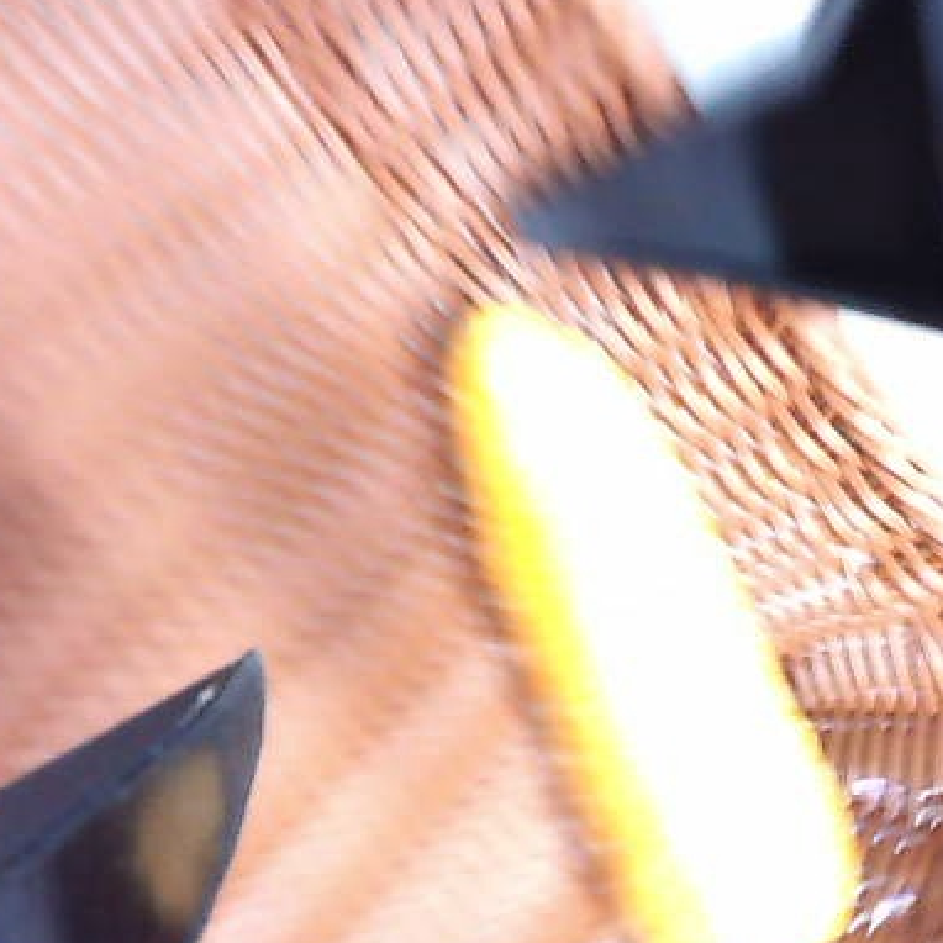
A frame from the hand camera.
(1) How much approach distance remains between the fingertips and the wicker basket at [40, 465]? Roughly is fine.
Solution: About 8cm.
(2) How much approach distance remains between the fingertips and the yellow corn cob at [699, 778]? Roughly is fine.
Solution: About 9cm.
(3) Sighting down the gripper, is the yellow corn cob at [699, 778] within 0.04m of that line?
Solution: No.
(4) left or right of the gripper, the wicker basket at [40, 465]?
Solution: Left.
